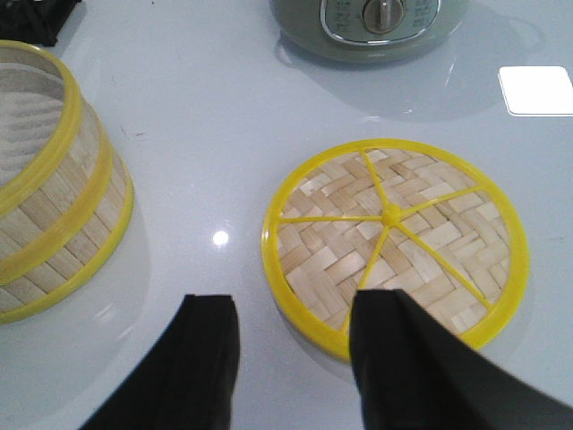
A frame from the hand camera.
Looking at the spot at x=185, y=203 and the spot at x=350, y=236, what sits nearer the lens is the spot at x=350, y=236.
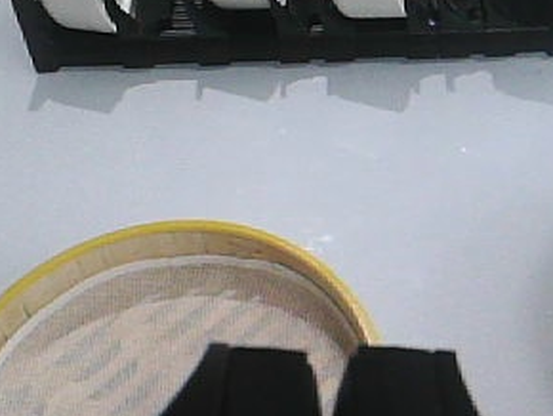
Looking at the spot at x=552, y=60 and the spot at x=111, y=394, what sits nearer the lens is the spot at x=111, y=394.
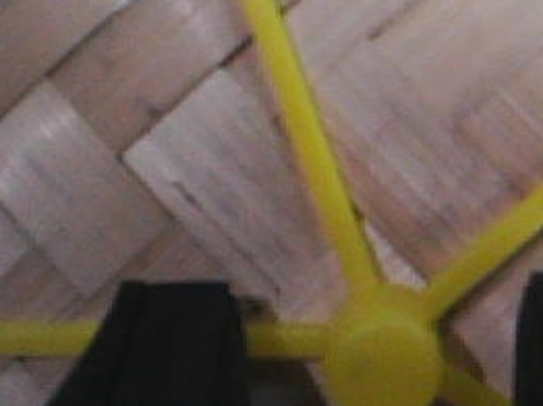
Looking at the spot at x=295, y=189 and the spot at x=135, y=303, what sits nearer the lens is the spot at x=135, y=303.
